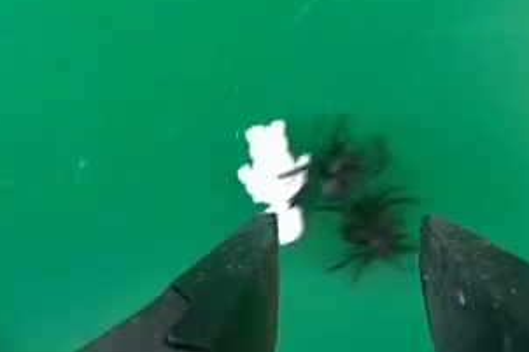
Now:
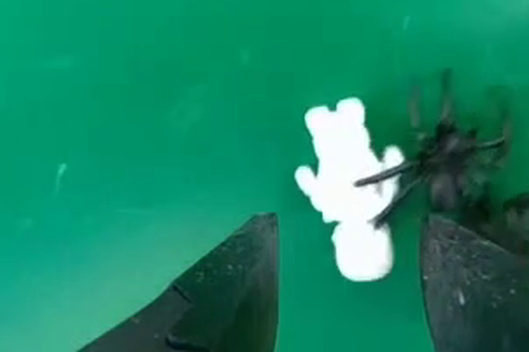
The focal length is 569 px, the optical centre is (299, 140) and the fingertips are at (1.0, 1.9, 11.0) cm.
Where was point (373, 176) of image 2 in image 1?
[290, 170]
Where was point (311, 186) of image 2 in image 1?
[245, 176]
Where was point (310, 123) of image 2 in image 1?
[248, 136]
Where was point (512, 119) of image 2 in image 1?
[386, 144]
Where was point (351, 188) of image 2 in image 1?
[275, 179]
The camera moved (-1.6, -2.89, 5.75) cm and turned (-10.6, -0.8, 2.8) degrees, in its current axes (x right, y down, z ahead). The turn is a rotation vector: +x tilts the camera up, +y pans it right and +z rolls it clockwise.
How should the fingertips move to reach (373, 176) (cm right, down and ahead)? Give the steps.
Match in image 1: (290, 170)
Lens distortion: small
With the camera's turn undone = (290, 170) rotated by (10.6, 0.8, -2.8) degrees = (297, 65)
Disparity in y = 65 - 176 = -111 px
Pixels from centre = 65 - 140 = -75 px
Depth = (focal length × move down - pixels from centre × move ahead) / disparity = (569 × (-2.89) - (-75) × 5.75) / (-111) = (-1644.41 - (-431.25)) / (-111) = -1213.16 / (-111) = 10.9 cm
Right of the camera = (x - centre x) × depth / focal length = (373 - 299) × 10.9 / 569 = 1.4 cm
Down from the camera = (y - centre y) × depth / focal length = (176 - 140) × 10.9 / 569 = 0.7 cm
Offset = (right, down, depth) - fingertips = (1.4, 0.7, 10.9) - (1.0, 1.9, 11.0) = (0.4, -1.2, -0.1) cm
Would closing now pinch that exact spot? maybe
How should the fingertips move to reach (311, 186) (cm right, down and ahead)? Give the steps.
Match in image 1: (245, 176)
Lens distortion: small
With the camera's turn undone = (245, 176) rotated by (10.6, 0.8, -2.8) degrees = (252, 73)
Disparity in y = 73 - 186 = -113 px
Pixels from centre = 73 - 140 = -67 px
Depth = (focal length × move down - pixels from centre × move ahead) / disparity = (569 × (-2.89) - (-67) × 5.75) / (-113) = (-1644.41 - (-385.25)) / (-113) = -1259.16 / (-113) = 11.1 cm
Right of the camera = (x - centre x) × depth / focal length = (311 - 299) × 11.1 / 569 = 0.2 cm
Down from the camera = (y - centre y) × depth / focal length = (186 - 140) × 11.1 / 569 = 0.9 cm
Offset = (right, down, depth) - fingertips = (0.2, 0.9, 11.1) - (1.0, 1.9, 11.0) = (-0.8, -1.0, 0.1) cm
Would closing now pinch that exact spot? maybe
